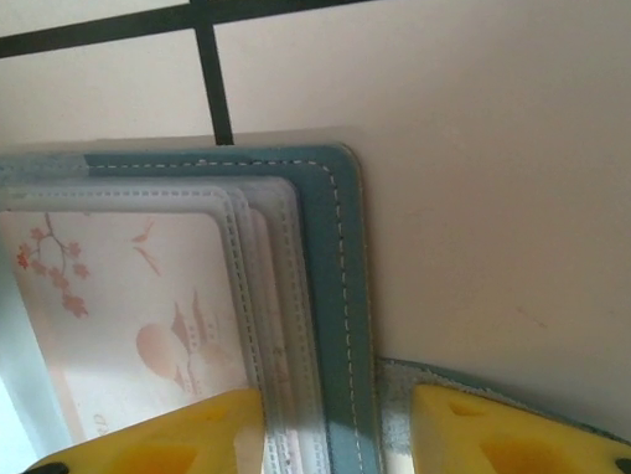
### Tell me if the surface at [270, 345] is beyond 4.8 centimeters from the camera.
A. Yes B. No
A

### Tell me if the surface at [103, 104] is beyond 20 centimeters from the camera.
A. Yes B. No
B

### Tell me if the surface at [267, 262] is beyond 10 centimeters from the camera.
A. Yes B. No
B

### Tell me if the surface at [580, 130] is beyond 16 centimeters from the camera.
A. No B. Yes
A

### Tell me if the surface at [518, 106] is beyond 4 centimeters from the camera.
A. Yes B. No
A

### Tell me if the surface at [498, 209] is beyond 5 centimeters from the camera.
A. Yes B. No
A

